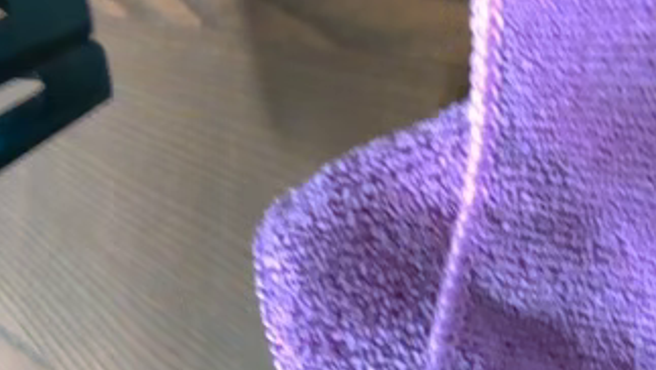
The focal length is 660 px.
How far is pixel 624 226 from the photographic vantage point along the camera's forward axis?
0.12m

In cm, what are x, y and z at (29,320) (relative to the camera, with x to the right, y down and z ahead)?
(-16.2, 7.4, 36.5)

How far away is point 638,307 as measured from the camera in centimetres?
12.0

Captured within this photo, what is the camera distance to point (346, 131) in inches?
7.79

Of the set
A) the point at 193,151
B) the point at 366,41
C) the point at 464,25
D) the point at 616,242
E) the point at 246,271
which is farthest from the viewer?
the point at 193,151

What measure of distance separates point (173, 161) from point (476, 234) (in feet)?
0.51

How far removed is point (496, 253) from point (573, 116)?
1.26 inches

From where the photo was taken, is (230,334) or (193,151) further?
(193,151)

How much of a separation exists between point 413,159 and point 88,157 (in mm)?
214

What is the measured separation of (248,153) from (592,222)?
13.2 centimetres

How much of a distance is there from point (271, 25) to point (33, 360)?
244 mm

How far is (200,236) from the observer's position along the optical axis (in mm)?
251

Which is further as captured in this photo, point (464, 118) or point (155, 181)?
point (155, 181)

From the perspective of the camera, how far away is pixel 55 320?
33.9 centimetres

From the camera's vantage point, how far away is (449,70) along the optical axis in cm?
17.2

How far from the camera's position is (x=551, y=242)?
5.16 inches

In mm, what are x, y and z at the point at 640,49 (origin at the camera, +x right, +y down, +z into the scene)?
(59, -25, 121)

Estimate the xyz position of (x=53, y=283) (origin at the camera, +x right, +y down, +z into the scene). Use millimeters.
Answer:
(-139, 51, 343)

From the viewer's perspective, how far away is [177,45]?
26.7 centimetres

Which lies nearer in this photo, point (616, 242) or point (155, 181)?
point (616, 242)

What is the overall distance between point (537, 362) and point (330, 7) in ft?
0.41

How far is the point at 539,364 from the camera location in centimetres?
13.0

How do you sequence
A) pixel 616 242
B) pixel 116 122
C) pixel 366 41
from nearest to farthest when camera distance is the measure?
pixel 616 242, pixel 366 41, pixel 116 122
